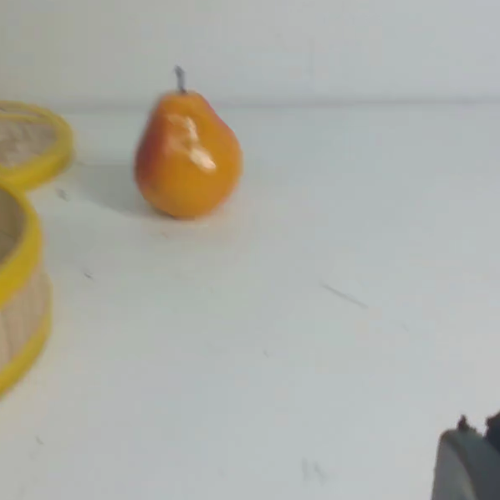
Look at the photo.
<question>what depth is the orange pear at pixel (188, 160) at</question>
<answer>519 millimetres</answer>
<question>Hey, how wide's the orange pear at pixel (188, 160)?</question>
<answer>74 millimetres</answer>
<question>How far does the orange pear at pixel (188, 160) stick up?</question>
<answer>79 millimetres</answer>
